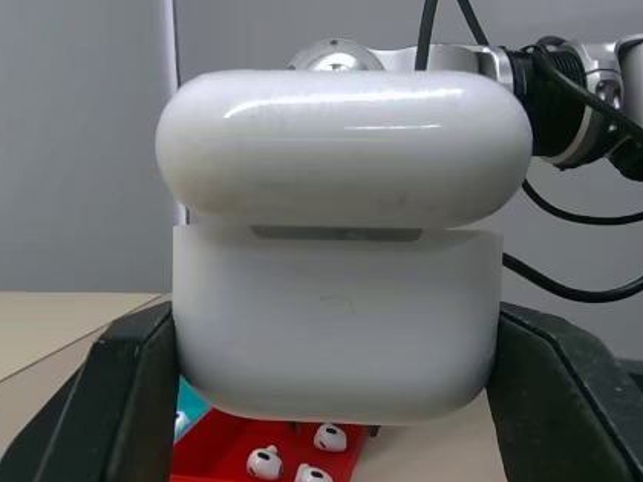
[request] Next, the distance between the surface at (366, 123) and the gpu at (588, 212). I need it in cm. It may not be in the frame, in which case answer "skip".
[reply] skip
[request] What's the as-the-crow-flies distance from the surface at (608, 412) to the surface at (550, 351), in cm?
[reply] about 1.4cm
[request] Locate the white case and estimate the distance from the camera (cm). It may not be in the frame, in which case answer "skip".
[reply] (340, 250), 8.7cm
